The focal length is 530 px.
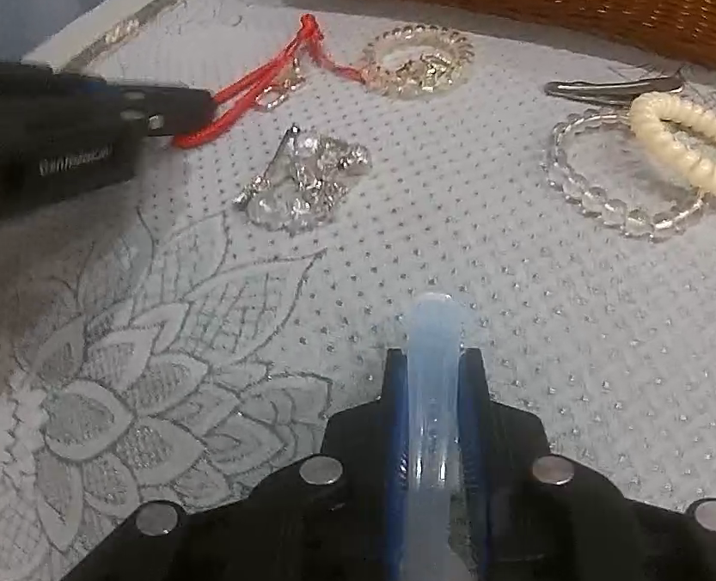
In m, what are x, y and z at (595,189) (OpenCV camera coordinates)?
(0.077, -0.032, 0.158)

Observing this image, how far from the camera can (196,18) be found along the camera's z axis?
0.29 meters

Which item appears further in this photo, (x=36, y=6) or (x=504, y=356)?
(x=36, y=6)

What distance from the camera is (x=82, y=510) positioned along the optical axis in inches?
4.92

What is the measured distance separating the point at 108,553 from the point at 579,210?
15.3 centimetres

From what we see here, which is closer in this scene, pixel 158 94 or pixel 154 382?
pixel 154 382

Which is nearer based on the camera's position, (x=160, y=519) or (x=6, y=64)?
(x=160, y=519)

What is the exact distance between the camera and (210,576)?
68 millimetres

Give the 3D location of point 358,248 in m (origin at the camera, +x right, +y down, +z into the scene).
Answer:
(0.000, -0.012, 0.159)

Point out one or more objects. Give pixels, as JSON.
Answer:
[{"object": "translucent pale blue ring-shaped bangle", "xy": [432, 458]}]

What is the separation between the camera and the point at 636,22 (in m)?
0.20

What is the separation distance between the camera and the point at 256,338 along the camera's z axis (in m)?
0.15

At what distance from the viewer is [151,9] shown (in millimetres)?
319

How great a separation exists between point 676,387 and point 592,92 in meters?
0.13

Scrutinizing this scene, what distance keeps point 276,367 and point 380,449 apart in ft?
0.19

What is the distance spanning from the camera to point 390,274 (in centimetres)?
15.1

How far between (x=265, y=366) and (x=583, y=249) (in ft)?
0.32

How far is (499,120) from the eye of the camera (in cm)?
18.5
